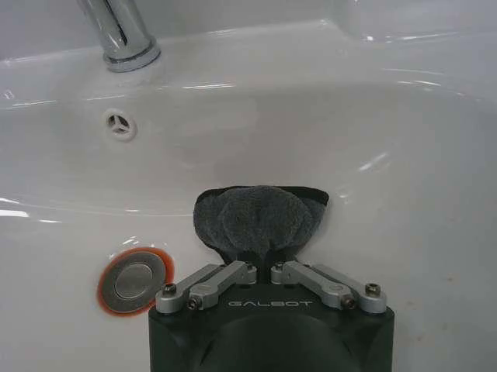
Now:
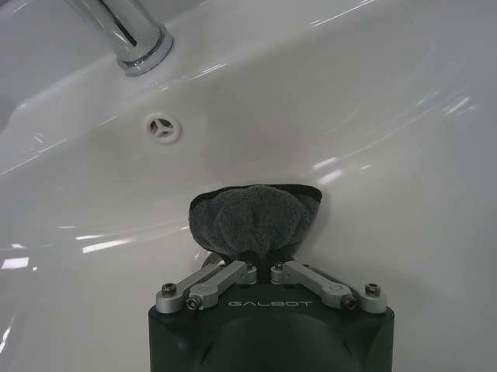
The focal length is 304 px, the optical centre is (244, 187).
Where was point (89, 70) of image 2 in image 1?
[81, 54]
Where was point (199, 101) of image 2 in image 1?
[160, 112]
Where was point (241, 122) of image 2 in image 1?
[192, 142]
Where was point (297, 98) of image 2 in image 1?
[246, 138]
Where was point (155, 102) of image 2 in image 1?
[122, 99]
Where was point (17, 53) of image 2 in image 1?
[20, 17]
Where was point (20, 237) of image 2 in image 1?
out of view
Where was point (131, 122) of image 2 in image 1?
[95, 109]
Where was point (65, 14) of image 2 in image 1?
[75, 1]
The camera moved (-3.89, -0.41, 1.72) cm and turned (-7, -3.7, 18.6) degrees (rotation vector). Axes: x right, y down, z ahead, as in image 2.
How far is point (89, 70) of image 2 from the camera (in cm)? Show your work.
Match in image 1: (81, 54)
Lens distortion: small
With the camera's turn undone = (81, 54) rotated by (7, 3.7, -18.6) degrees = (58, 72)
Disparity in x = 58 - 89 = -31 px
Pixels from centre = 58 - 244 = -186 px
Depth = (focal length * move right - pixels from centre * move ahead) / disparity = (304 * (-3.89) - (-186) * 1.72) / (-31) = (-1182.56 - (-319.92)) / (-31) = -862.64 / (-31) = 27.8 cm
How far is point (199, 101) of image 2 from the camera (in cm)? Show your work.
Match in image 1: (160, 112)
Lens distortion: small
With the camera's turn undone = (160, 112) rotated by (7, 3.7, -18.6) degrees = (152, 102)
Disparity in x = 152 - 199 = -47 px
Pixels from centre = 152 - 244 = -92 px
Depth = (focal length * move right - pixels from centre * move ahead) / disparity = (304 * (-3.89) - (-92) * 1.72) / (-47) = (-1182.56 - (-158.24)) / (-47) = -1024.32 / (-47) = 21.8 cm
